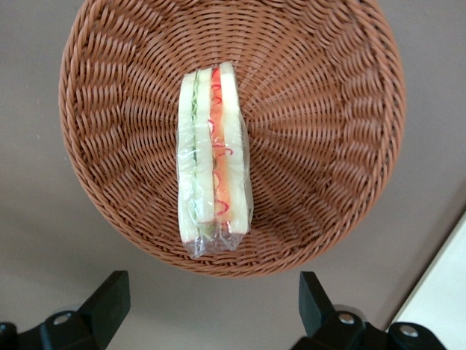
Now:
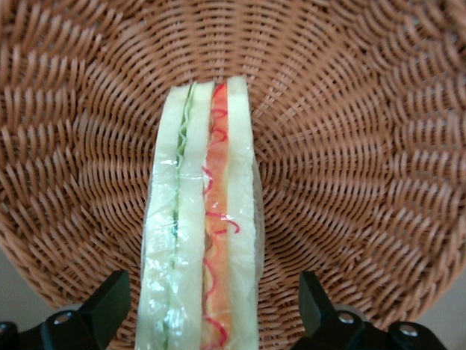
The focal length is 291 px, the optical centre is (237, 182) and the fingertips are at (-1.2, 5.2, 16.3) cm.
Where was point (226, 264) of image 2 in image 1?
[225, 170]
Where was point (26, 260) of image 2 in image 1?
[102, 199]
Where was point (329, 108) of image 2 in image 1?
[291, 76]
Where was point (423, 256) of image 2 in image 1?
[365, 171]
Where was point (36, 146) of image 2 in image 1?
[100, 124]
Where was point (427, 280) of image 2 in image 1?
[367, 185]
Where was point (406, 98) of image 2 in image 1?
[343, 63]
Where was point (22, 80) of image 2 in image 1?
[91, 81]
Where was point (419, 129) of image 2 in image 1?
[354, 84]
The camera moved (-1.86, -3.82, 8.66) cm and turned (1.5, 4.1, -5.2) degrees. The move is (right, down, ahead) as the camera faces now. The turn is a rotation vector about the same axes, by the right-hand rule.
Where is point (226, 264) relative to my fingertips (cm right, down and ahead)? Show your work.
Match in image 1: (225, 170)
Lens distortion: small
With the camera's turn undone = (225, 170) rotated by (-1.5, -4.1, 5.2) degrees = (205, 176)
Parallax in y = 176 - 264 = -88 px
Pixels from centre = 176 - 182 = -6 px
Depth = (focal length * move down - pixels from centre * move ahead) / parallax = (291 * (-3.82) - (-6) * 8.66) / (-88) = (-1111.62 - (-51.96)) / (-88) = -1059.66 / (-88) = 12.0 cm
Right of the camera = (x - centre x) * depth / focal length = (226 - 237) * 12.0 / 291 = -0.5 cm
Down from the camera = (y - centre y) * depth / focal length = (264 - 182) * 12.0 / 291 = 3.4 cm
From the fingertips = (right, down, depth) - fingertips = (-0.5, 3.4, 12.0) - (-1.2, 5.2, 16.3) = (0.7, -1.8, -4.3) cm
If I closed now, would that point be between the fingertips? no
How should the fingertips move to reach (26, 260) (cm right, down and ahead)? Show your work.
Match in image 1: (102, 199)
Lens distortion: small
With the camera's turn undone = (102, 199) rotated by (-1.5, -4.1, 5.2) degrees = (74, 194)
Parallax in y = 194 - 260 = -66 px
Pixels from centre = 194 - 182 = 12 px
Depth = (focal length * move down - pixels from centre * move ahead) / parallax = (291 * (-3.82) - 12 * 8.66) / (-66) = (-1111.62 - 103.92) / (-66) = -1215.54 / (-66) = 18.4 cm
Right of the camera ~ -13.5 cm
Down from the camera ~ 5.0 cm
From the fingertips = (right, down, depth) - fingertips = (-13.5, 5.0, 18.4) - (-1.2, 5.2, 16.3) = (-12.3, -0.2, 2.1) cm
If I closed now, would that point be between the fingertips? no
